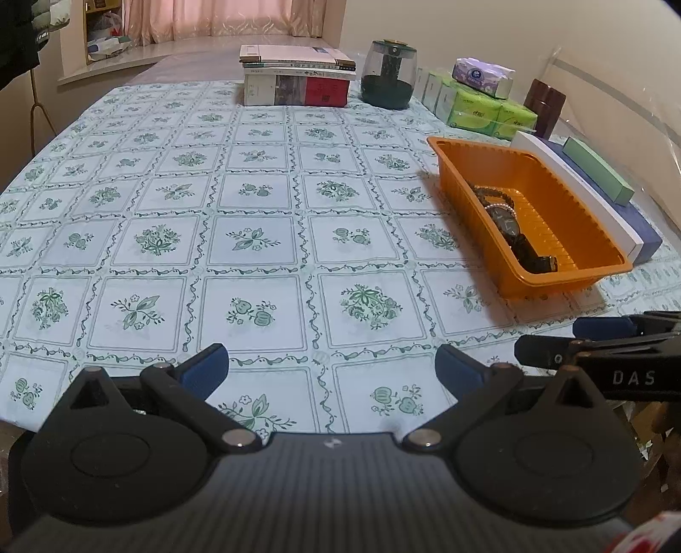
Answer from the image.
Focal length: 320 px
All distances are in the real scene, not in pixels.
A straight line from pixel x=589, y=335 to pixel x=423, y=268 would be 17 centimeters long.
Looking at pixel x=136, y=295 and pixel x=217, y=219, what sits nearer the lens is pixel x=136, y=295.
In this image, the depth of pixel x=423, y=268 is roughly 30 centimeters.
Pixel x=186, y=252 and pixel x=84, y=349 differ in depth, and the closer of them is pixel x=84, y=349.
